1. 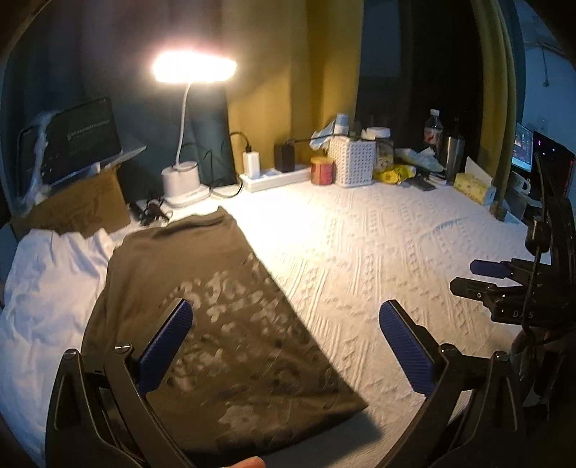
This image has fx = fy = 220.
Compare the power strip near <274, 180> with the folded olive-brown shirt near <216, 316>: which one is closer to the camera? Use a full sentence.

Comparing the power strip near <274, 180> and the folded olive-brown shirt near <216, 316>, the smaller distance from the camera belongs to the folded olive-brown shirt.

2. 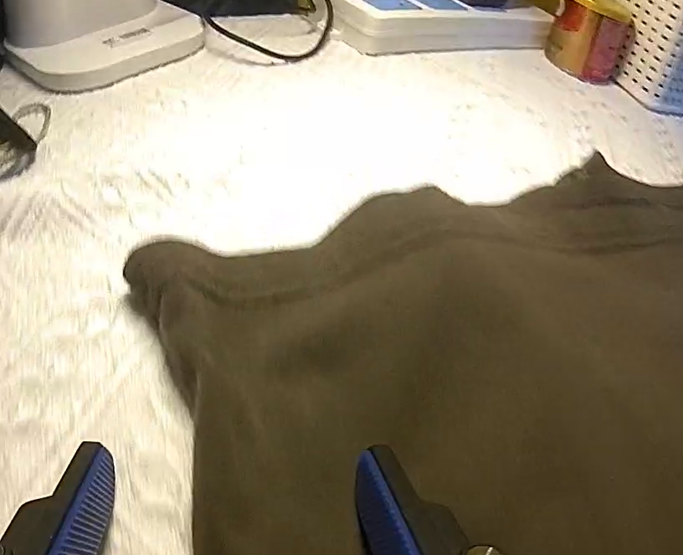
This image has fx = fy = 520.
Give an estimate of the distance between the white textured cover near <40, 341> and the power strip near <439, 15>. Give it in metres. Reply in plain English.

Straight-line distance, the white textured cover near <40, 341> to the power strip near <439, 15>: 0.289 meters.

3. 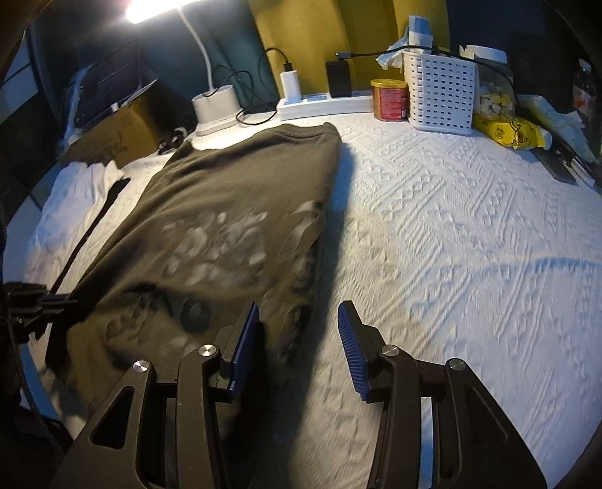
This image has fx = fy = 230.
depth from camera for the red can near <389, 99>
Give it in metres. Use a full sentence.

The depth at the red can near <389, 99> is 0.271 meters.

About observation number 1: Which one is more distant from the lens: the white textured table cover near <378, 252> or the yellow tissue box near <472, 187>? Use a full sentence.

As for the white textured table cover near <378, 252> and the yellow tissue box near <472, 187>, the farther away is the yellow tissue box.

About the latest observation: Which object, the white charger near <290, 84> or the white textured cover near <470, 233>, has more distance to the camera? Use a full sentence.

Checking the white charger near <290, 84> against the white textured cover near <470, 233>, the farther from the camera turns out to be the white charger.

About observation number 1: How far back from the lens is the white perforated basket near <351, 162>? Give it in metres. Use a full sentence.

By my estimate, the white perforated basket near <351, 162> is 0.484 meters from the camera.

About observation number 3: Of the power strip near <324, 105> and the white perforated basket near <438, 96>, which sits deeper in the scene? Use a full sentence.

Looking at the power strip near <324, 105> and the white perforated basket near <438, 96>, the one further back is the power strip.

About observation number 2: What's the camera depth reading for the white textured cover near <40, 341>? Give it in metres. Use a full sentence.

The picture puts the white textured cover near <40, 341> at a depth of 0.130 meters.

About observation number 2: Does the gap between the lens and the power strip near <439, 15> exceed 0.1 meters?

yes

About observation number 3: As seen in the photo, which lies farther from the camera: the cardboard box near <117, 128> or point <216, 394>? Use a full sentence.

Of the cardboard box near <117, 128> and point <216, 394>, the more remote from the camera is the cardboard box near <117, 128>.

